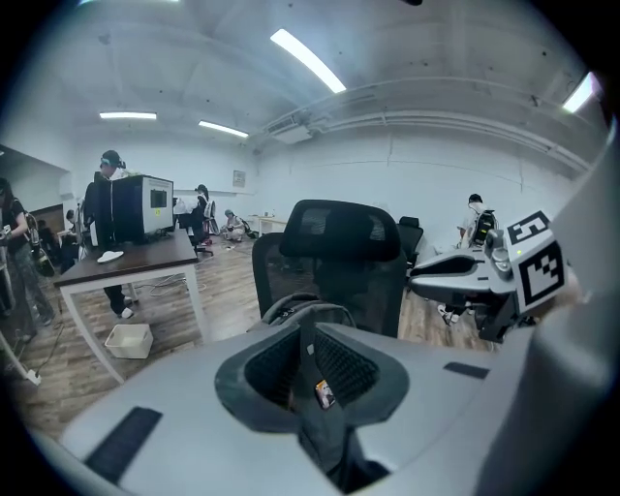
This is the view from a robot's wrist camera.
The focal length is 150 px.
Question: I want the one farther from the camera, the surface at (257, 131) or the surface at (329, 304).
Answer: the surface at (257, 131)

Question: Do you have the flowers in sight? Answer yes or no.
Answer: no

